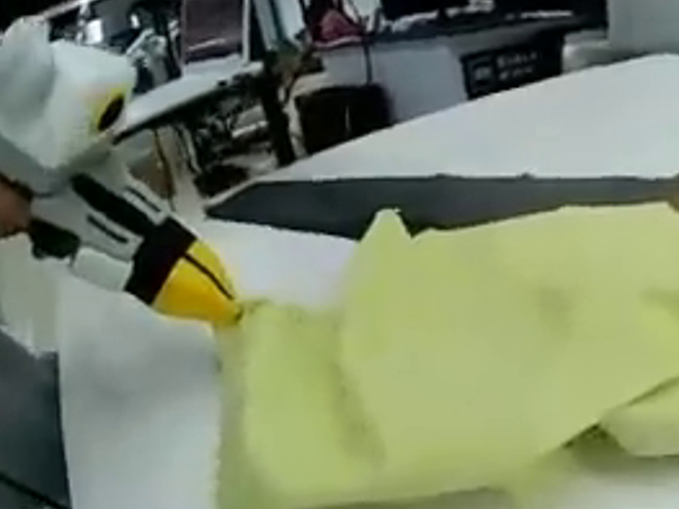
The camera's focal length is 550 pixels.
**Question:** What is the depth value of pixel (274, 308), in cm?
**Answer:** 30.3

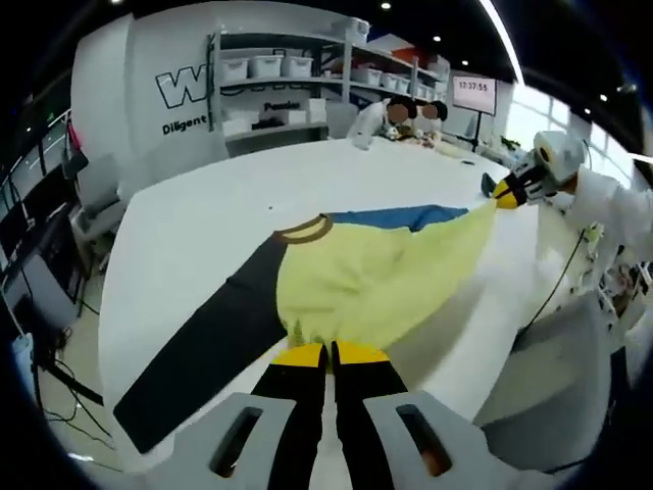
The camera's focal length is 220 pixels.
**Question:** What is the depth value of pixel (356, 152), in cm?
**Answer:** 97.9

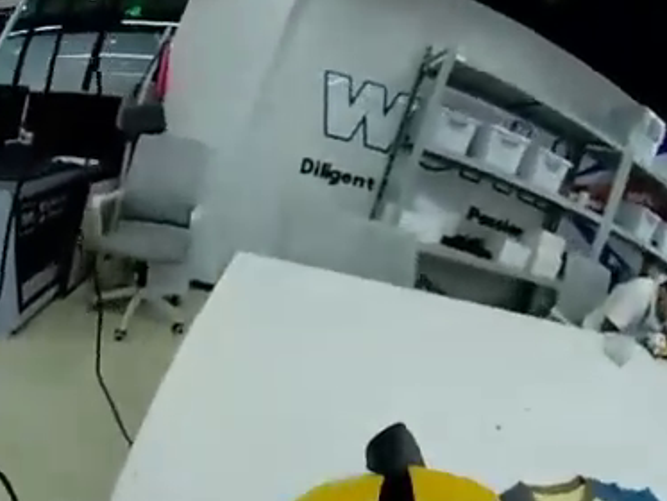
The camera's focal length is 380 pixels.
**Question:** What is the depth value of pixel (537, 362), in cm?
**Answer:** 35.3

